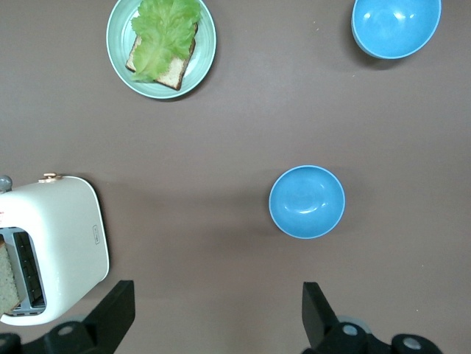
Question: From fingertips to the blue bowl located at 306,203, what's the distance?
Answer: Roughly 0.411 meters

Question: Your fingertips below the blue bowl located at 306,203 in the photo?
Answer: Yes

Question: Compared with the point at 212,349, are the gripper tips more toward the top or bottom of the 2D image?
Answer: Top

